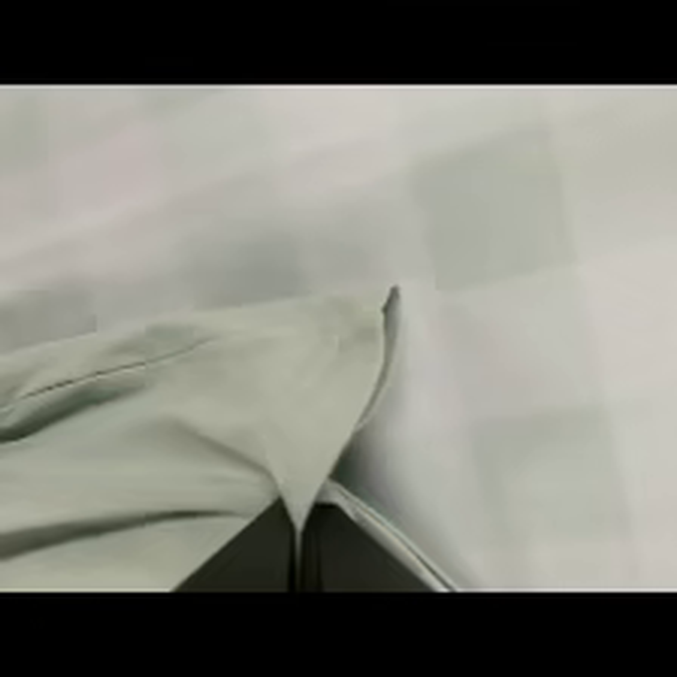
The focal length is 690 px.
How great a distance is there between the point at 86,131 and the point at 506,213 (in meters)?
0.14

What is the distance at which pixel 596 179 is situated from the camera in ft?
0.61

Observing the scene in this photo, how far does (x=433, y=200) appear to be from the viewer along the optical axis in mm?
202

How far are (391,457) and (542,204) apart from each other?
8.7 centimetres

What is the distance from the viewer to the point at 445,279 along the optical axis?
0.20 meters

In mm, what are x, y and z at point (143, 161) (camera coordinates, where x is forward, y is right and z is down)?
(232, -50, -72)

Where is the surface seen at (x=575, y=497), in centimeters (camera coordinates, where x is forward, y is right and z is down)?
(20.2, 8.2, 3.5)

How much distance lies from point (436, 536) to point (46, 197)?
0.18 metres

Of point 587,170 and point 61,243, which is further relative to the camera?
point 61,243

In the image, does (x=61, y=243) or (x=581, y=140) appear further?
(x=61, y=243)

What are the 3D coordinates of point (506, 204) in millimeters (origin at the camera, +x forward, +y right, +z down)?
(195, 60, -49)

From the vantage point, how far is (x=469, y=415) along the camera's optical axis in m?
0.21

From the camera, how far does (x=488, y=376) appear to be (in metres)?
0.20

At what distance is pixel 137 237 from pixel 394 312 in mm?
91

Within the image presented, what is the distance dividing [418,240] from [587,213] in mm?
46

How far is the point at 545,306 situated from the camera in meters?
0.20

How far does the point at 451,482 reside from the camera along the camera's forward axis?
213mm

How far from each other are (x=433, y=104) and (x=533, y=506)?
0.12 meters

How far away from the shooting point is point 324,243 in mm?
215

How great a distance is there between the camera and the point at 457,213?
0.656 feet
